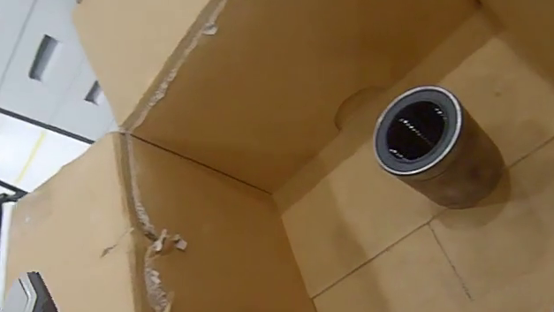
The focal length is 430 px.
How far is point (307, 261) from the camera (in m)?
0.357
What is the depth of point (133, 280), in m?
0.240
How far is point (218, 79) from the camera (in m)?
0.302
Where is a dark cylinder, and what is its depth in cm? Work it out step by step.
Position in the image: (406, 143)
Opposite edges: (393, 101), (477, 202)
Apparent span = √((477 − 393)² + (202 − 101)²) = 131 px
Real span ≈ 8.0 cm
Depth = focal length × real span ÷ apparent span = 430 × 8.0 ÷ 131 = 26.3 cm
